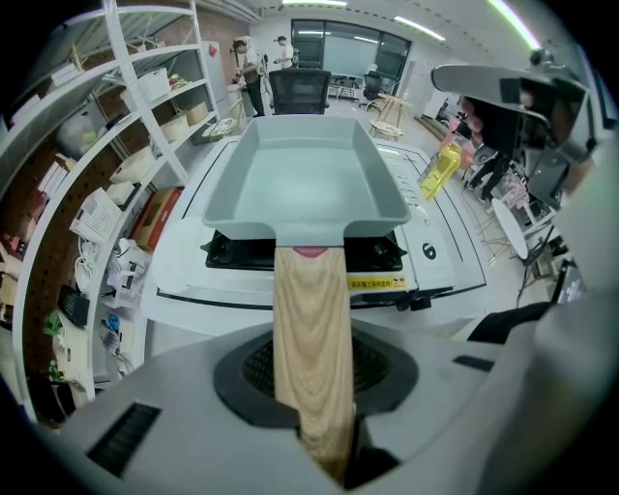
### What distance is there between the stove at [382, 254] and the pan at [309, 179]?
approx. 0.110 metres

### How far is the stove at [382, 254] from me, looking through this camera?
approx. 0.149 metres

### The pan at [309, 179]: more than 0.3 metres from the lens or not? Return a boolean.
false

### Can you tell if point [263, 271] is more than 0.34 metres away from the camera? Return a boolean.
false

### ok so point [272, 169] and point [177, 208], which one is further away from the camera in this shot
point [177, 208]

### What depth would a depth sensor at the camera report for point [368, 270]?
approx. 0.144 metres

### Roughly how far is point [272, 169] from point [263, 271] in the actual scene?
approx. 0.108 metres

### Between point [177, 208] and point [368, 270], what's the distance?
approx. 0.430 metres

